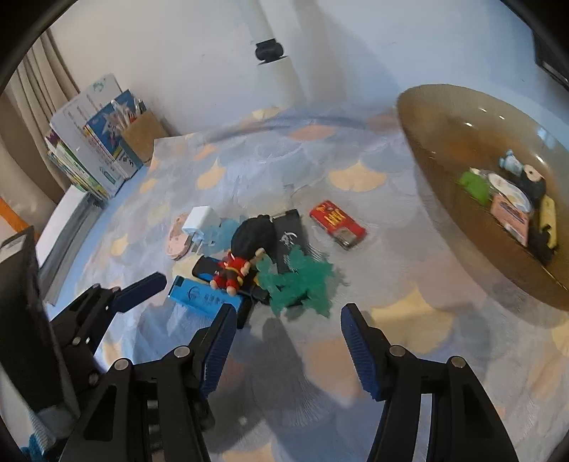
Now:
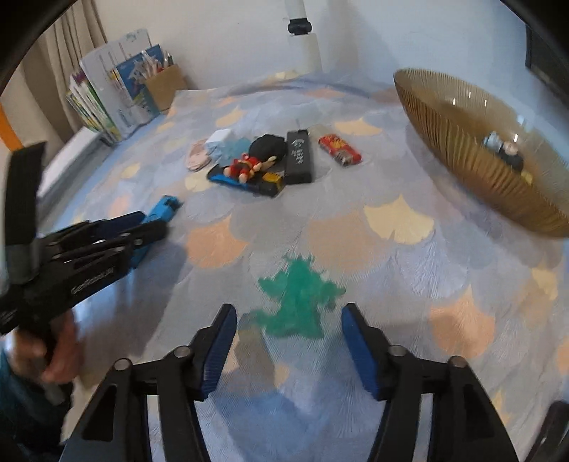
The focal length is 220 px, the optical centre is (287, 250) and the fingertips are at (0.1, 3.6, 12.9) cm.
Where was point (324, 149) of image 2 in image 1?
[320, 226]
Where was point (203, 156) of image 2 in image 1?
[182, 245]
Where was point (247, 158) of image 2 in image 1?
[232, 261]
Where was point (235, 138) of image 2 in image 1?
[216, 218]
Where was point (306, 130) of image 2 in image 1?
[296, 209]
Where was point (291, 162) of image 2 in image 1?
[282, 253]
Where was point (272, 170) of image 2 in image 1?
[263, 266]
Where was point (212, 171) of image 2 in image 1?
[198, 265]
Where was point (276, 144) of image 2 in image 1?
[262, 228]
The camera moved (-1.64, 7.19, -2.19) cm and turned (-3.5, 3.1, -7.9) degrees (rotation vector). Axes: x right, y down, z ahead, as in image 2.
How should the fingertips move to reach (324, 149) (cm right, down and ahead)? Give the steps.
Same point in image 1: (320, 226)
Lens distortion: too large to triangulate
Depth by eye ≈ 20.6 cm
Right of the camera ≈ 3.9 cm
Down from the camera ≈ -10.4 cm
From the fingertips = (right, down, depth) - fingertips = (3.9, -10.4, 20.6) - (0.1, 3.6, 12.9) = (3.8, -14.0, 7.7) cm
Between the fingers? no
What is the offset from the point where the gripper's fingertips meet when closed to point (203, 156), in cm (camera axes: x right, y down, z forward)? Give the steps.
Same point in image 1: (182, 245)
Lens distortion: too large to triangulate
Depth by eye ≈ 22.5 cm
Right of the camera ≈ -9.6 cm
Down from the camera ≈ -10.9 cm
From the fingertips = (right, down, depth) - fingertips = (-9.6, -10.9, 22.5) - (0.1, 3.6, 12.9) = (-9.7, -14.5, 9.6) cm
Between the fingers? no
